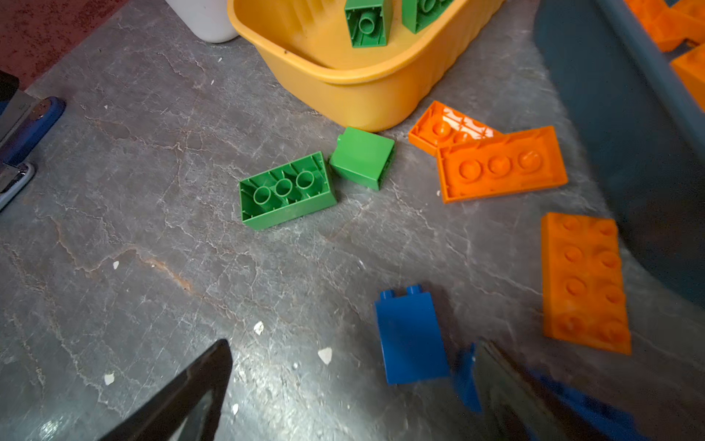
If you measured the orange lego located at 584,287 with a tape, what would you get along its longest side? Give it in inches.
2.5in
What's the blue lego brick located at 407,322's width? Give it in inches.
1.2in
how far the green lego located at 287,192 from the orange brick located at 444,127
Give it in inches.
4.7in
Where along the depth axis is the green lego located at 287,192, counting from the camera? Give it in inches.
7.1in
